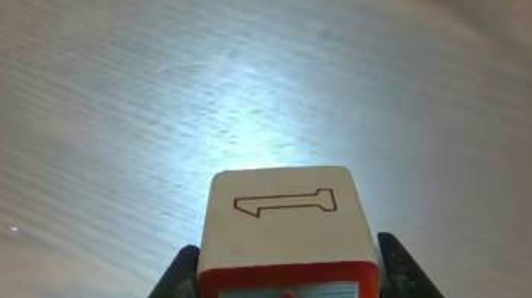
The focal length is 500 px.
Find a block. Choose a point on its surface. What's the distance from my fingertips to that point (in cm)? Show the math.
Where the fingertips would meet: pixel (273, 283), depth ≈ 9.5 cm
Block: pixel (288, 261), depth ≈ 8.1 cm
Ahead = object depth − fingertip depth = 8.1 − 9.5 = -1.4 cm
Right of the fingertips ≈ 0.2 cm
Down from the fingertips ≈ -0.8 cm
Straight-line distance = √(ahead² + right² + down²) = √((-1.4)² + 0.2² + (-0.8)²) = 1.6 cm
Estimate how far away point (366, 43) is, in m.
0.193
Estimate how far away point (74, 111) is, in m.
0.234
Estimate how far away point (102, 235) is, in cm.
25.9
